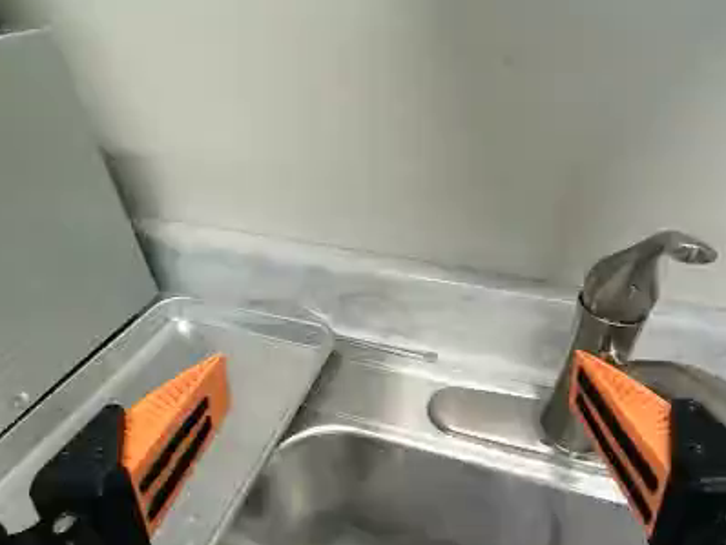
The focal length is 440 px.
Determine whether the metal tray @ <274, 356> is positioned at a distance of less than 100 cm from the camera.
yes

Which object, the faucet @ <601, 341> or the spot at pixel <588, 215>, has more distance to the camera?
the spot at pixel <588, 215>

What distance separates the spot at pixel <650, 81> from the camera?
approximately 30.8 cm

